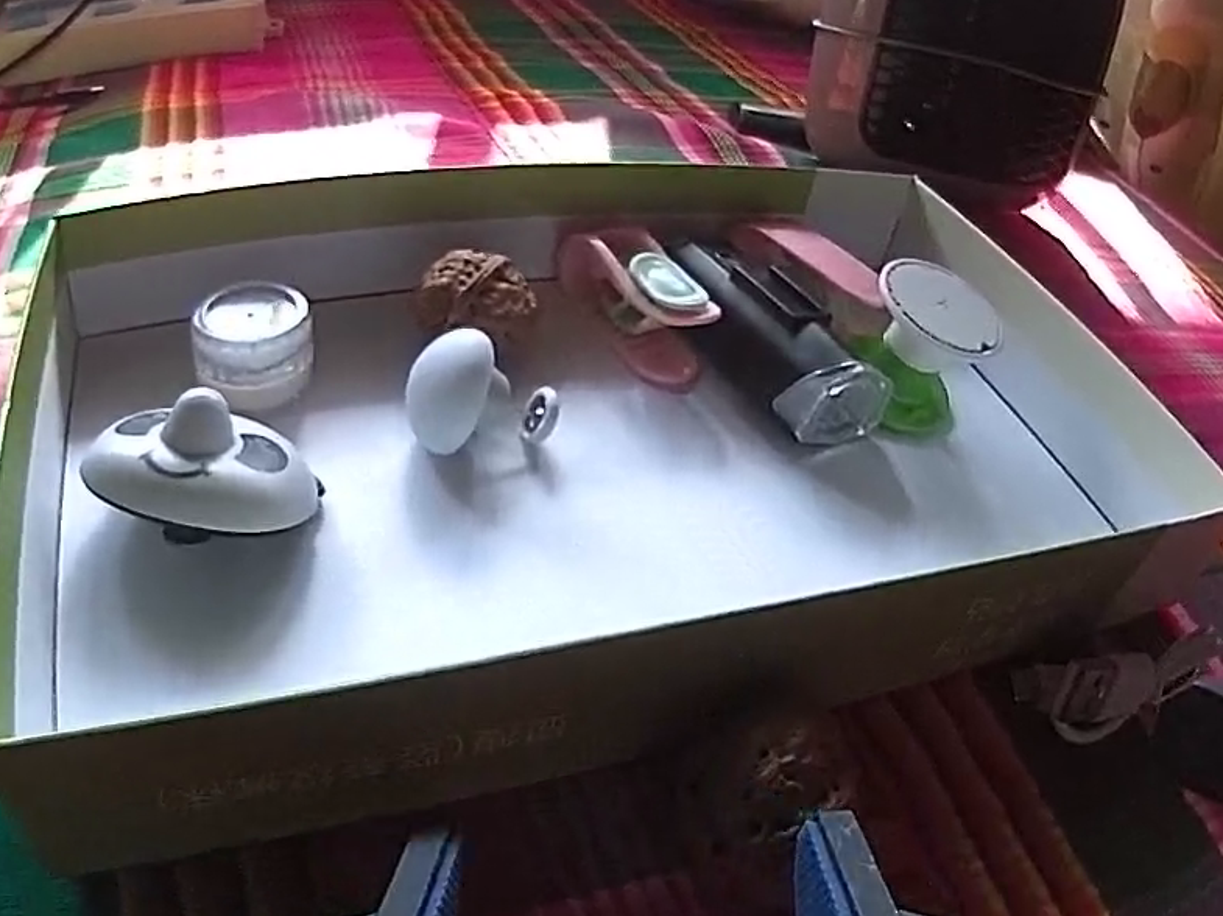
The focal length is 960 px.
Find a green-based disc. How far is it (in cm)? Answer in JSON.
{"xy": [932, 332], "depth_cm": 20.6}
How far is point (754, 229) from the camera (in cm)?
24.3
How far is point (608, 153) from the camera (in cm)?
31.9
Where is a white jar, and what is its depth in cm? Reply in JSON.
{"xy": [254, 340], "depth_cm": 18.5}
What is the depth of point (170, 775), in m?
0.114
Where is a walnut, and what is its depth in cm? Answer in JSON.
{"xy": [475, 288], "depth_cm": 20.0}
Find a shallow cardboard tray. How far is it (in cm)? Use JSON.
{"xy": [480, 698], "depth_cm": 12.5}
